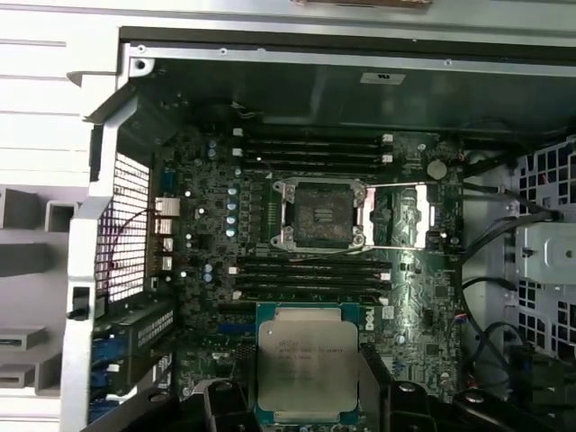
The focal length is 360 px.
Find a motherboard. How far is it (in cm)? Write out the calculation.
Position in the image: (340, 218)
Opposite edges: (154, 259), (454, 264)
Span in the image = √((454 − 154)² + (264 − 259)²) = 300 px
Actual span ≈ 29.6 cm
Depth = focal length × actual span ÷ span in the image = 360 × 29.6 ÷ 300 = 35.5 cm
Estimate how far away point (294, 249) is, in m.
0.357
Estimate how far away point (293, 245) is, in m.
0.358
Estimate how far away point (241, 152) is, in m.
0.349
